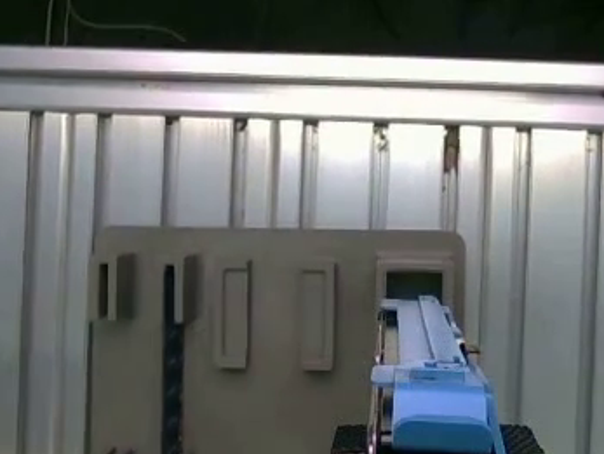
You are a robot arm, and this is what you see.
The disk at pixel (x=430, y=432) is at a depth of 12.9cm.
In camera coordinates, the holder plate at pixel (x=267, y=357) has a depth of 39.0cm.
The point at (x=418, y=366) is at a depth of 15.9cm.
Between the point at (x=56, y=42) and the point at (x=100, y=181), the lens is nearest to the point at (x=100, y=181).
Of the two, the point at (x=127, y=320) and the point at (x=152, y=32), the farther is the point at (x=152, y=32).
